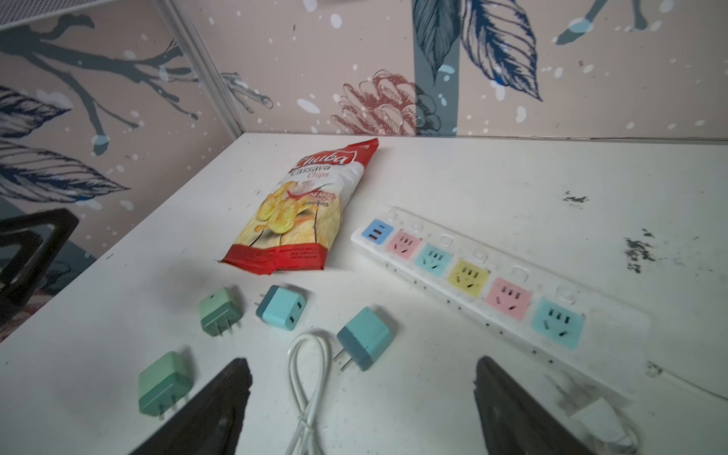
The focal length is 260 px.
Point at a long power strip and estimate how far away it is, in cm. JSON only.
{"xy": [575, 329], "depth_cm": 22.7}
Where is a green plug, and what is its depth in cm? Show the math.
Pixel: (221, 313)
Endpoints: (208, 297), (227, 329)
Size in pixels = √((227 − 208)² + (329 − 297)²) = 37 px
Real size ≈ 4.8 cm
Distance = focal length × real size / size in pixels = 260 × 4.8 / 37 = 33.7 cm
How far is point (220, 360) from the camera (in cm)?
30.8
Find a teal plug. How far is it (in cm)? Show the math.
Pixel: (281, 307)
Endpoints: (263, 298), (299, 316)
Size in pixels = √((299 − 263)² + (316 − 298)²) = 40 px
Real size ≈ 5.0 cm
Distance = focal length × real size / size in pixels = 260 × 5.0 / 40 = 32.5 cm
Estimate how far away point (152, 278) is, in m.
0.43
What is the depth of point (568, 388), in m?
0.22
